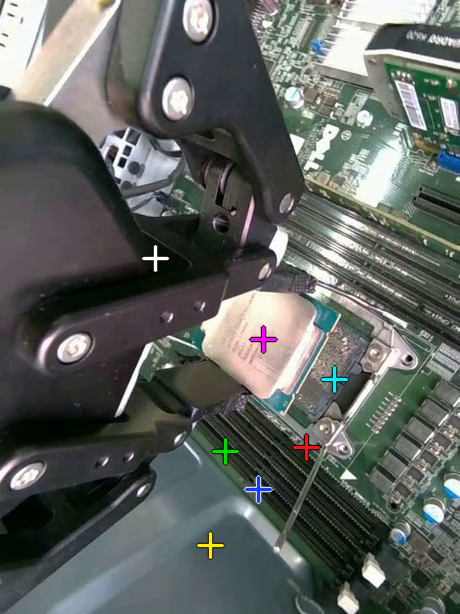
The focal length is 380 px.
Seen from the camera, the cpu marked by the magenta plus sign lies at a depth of 14.7 centimetres.
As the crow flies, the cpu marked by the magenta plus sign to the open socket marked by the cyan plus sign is 6.8 centimetres.
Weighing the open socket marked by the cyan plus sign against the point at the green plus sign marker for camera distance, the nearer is the open socket marked by the cyan plus sign.
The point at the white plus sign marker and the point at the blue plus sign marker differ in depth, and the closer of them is the point at the white plus sign marker.
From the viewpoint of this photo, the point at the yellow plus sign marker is 18.5 centimetres away.
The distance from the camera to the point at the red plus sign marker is 20.3 centimetres.
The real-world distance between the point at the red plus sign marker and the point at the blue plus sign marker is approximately 3.8 centimetres.
